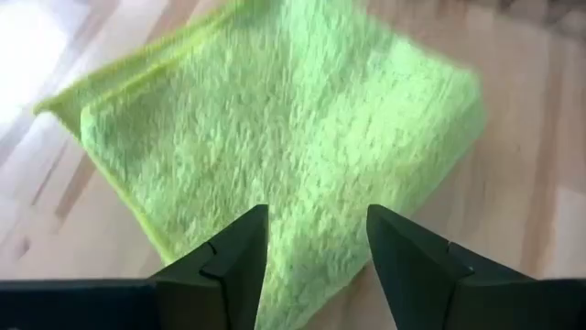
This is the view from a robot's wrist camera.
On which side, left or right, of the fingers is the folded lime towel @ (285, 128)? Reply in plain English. Relative to the end effector, the folded lime towel @ (285, 128) falls on the left.
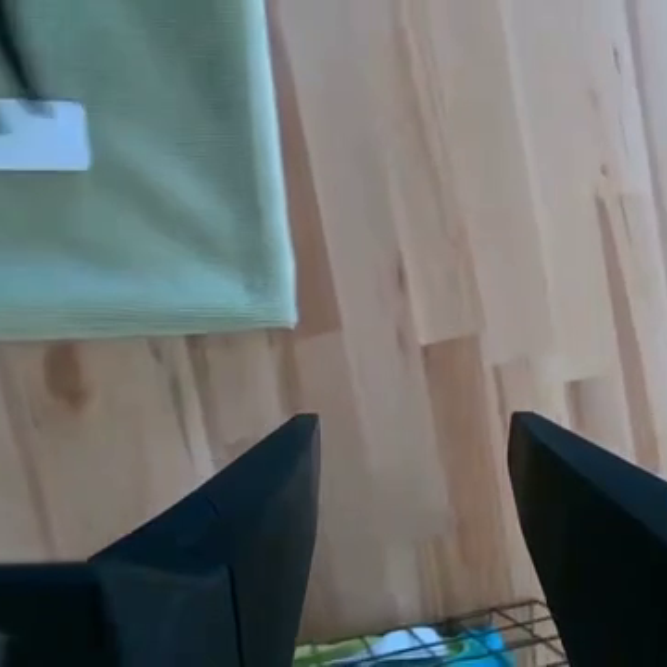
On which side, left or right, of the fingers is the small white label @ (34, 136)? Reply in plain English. Relative to the end effector, the small white label @ (34, 136) falls on the left.
